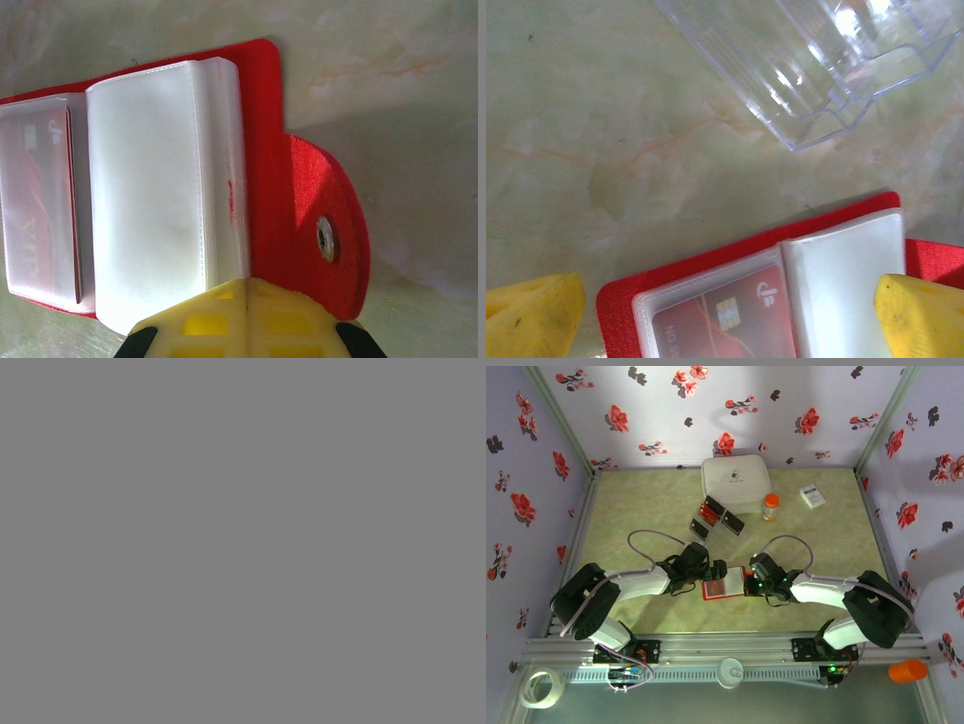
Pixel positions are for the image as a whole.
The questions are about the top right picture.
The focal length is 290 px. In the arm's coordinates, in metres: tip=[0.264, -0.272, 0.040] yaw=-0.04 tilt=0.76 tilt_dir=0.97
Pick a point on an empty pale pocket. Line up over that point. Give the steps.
Empty pale pocket: at (844, 276)
Going straight down, the gripper lands at: (707, 261)
Gap right in the picture: about 0.063 m
Gap up in the picture: about -0.009 m
Picture right, in the arm's axes = (cos(yaw), sin(yaw)) = (cos(-0.04), sin(-0.04)) = (0.999, -0.040)
Picture up, in the arm's axes = (-sin(yaw), cos(yaw)) = (0.040, 0.999)
Move = gap right * picture right + gap up * picture up = 0.063 * (0.999, -0.040) + (-0.009) * (0.040, 0.999) = (0.063, -0.012) m
Goal = tip + move = (0.264, -0.272) + (0.063, -0.012) = (0.327, -0.284) m
Length of the move = sqrt(0.063^2 + (-0.012)^2) = 0.064 m
Lined up before moving (within 0.02 m)? 0.064 >= 0.02, so no
